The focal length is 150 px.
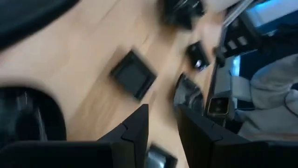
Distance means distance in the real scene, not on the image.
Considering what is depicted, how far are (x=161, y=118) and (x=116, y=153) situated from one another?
22.7cm

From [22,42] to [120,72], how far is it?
11.4 cm

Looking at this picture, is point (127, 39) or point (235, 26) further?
point (235, 26)

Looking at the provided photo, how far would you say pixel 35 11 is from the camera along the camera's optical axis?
175mm

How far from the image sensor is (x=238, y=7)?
46.8 cm

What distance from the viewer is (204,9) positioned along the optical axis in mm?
368

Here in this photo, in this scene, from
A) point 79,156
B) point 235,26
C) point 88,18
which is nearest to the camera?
point 79,156

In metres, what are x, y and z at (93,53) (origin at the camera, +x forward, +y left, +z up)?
(0.208, 0.078, 0.044)

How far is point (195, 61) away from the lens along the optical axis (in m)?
0.332

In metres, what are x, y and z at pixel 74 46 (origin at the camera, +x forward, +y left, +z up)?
(0.194, 0.097, 0.050)

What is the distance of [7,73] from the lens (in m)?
0.150

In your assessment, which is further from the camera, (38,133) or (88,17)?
(88,17)

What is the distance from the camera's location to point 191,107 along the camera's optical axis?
0.947 feet

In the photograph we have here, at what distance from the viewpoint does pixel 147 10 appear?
28.6cm

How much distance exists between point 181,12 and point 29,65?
0.267 m

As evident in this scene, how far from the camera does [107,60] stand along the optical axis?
218 millimetres

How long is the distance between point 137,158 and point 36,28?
0.628 ft
